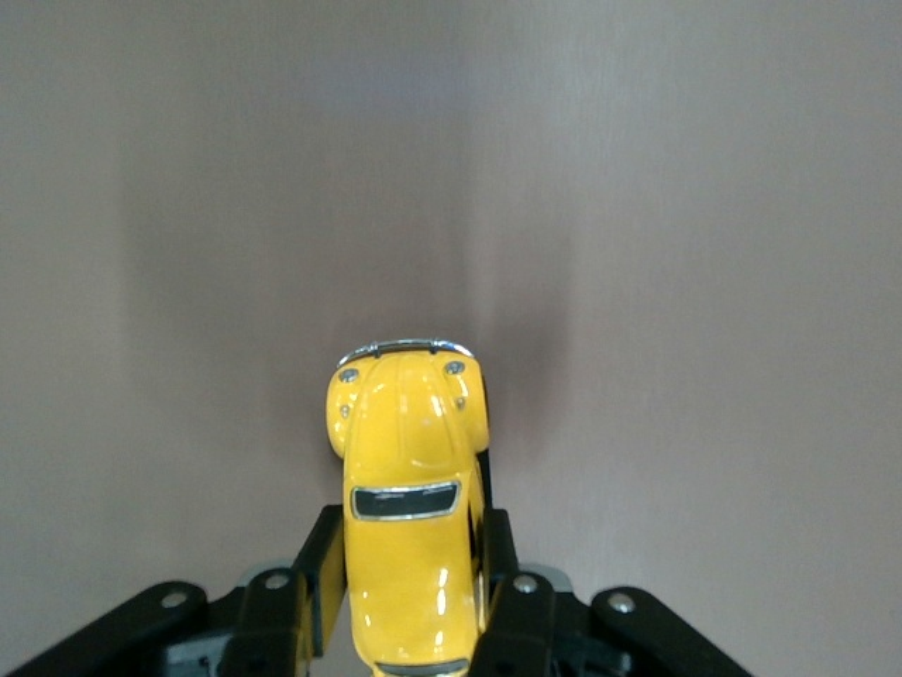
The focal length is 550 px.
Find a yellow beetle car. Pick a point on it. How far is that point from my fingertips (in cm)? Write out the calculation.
Where the fingertips would meet: at (418, 539), depth ≈ 16.4 cm
Yellow beetle car: at (405, 508), depth ≈ 14.2 cm
Forward = object depth − fingertip depth = 14.2 − 16.4 = -2.2 cm
Right of the fingertips ≈ -0.2 cm
Down from the fingertips ≈ -1.6 cm
Total distance = √(forward² + right² + down²) = √((-2.2)² + (-0.2)² + (-1.6)²) = 2.7 cm
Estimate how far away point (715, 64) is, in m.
0.161
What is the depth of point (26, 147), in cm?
16.9
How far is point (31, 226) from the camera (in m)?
0.172
